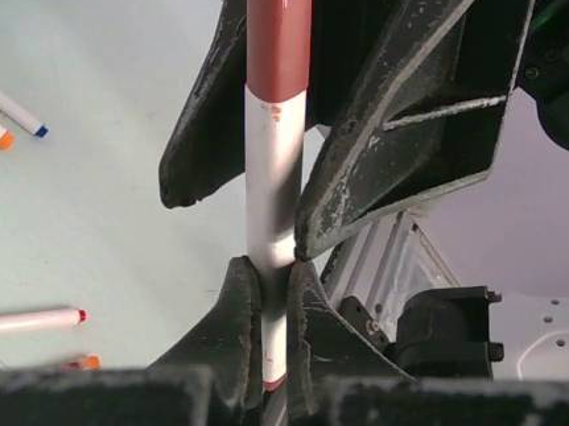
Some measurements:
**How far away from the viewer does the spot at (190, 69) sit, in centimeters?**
51.2 cm

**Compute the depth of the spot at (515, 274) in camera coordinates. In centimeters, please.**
71.5 cm

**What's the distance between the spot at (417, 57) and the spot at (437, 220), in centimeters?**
61.3 cm

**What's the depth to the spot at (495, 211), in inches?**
26.7 in

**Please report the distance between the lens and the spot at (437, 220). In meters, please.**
0.714 m

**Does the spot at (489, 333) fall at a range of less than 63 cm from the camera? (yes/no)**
yes

